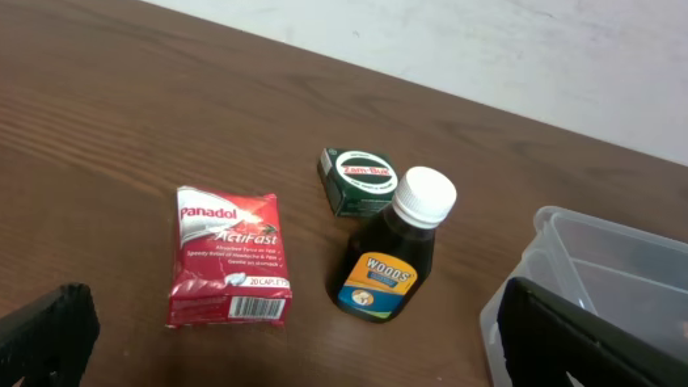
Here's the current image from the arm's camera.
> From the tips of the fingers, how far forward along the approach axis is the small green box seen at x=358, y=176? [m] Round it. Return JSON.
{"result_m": 0.24}
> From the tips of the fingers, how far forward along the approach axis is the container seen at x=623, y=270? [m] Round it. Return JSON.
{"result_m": 0.13}
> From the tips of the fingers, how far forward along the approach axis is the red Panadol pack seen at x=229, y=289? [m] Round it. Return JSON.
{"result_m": 0.11}
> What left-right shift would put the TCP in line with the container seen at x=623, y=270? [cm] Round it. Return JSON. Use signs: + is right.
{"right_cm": 21}
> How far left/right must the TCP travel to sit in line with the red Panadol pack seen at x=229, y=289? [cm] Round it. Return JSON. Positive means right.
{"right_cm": -3}
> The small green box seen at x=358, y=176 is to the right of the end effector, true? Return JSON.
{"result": true}
